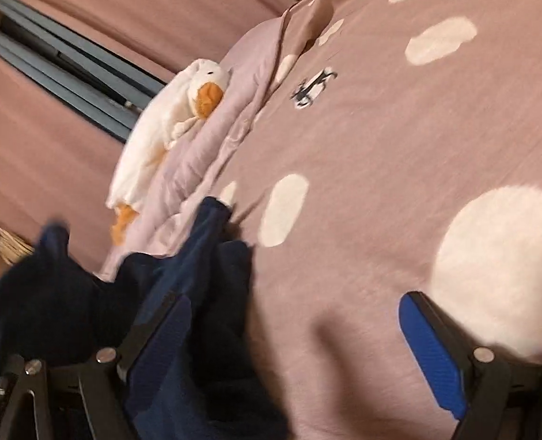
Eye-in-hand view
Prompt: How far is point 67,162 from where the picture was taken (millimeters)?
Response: It's about 1340mm away.

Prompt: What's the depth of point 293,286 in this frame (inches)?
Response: 7.3in or so.

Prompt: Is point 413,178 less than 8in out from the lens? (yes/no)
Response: yes

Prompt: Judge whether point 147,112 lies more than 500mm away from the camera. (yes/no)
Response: yes

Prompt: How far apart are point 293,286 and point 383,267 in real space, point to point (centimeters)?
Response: Somewhere around 6.9cm.

